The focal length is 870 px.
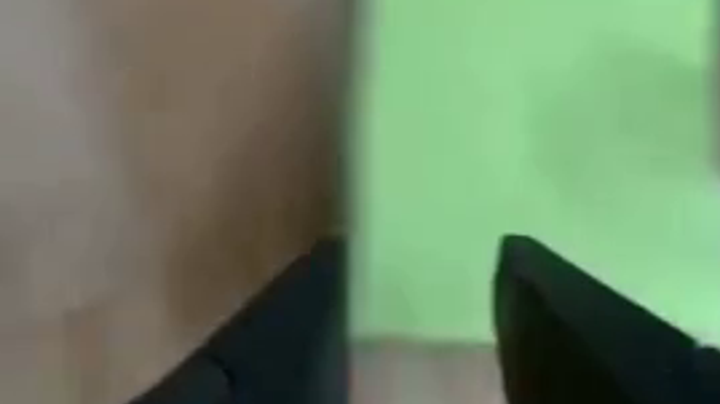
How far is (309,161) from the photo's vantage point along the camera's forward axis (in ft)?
0.484

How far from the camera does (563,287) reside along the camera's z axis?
0.091m

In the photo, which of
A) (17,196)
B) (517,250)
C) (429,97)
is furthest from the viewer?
(429,97)

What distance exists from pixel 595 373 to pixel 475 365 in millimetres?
86

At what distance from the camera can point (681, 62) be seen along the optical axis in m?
0.172

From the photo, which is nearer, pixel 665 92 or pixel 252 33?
pixel 252 33

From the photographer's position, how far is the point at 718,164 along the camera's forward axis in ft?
0.587

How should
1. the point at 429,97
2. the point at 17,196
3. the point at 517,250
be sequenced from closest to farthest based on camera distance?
the point at 517,250
the point at 17,196
the point at 429,97

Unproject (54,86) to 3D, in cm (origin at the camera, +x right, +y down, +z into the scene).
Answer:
(-4.6, -1.8, 13.2)

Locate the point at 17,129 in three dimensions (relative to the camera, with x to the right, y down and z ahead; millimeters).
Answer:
(-51, -11, 130)

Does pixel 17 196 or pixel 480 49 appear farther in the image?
pixel 480 49

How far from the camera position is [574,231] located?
16.2 centimetres

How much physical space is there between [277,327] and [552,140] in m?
0.094

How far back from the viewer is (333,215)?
15.0 centimetres

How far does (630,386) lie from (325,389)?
0.025m

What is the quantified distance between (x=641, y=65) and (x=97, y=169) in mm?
103

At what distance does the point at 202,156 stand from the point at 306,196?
19 millimetres

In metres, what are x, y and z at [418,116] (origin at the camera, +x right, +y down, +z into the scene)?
(0.010, -0.015, 0.150)

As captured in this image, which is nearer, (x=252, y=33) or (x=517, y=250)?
(x=517, y=250)

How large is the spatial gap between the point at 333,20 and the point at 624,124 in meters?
0.060

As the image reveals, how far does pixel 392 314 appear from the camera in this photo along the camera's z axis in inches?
5.84

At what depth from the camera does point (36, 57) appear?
13.1cm

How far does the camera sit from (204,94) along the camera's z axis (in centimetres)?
14.1
